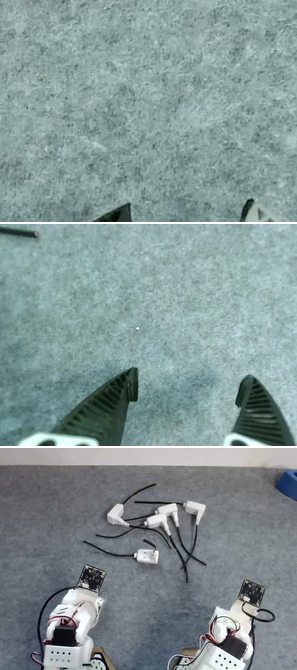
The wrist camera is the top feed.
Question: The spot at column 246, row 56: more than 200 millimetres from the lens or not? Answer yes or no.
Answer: No

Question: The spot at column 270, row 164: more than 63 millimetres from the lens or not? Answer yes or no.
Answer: Yes

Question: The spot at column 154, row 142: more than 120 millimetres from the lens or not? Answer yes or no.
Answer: Yes

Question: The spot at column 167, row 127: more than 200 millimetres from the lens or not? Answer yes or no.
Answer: No

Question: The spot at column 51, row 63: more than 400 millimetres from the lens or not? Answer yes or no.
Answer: No

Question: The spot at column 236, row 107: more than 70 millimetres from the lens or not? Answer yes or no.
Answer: Yes

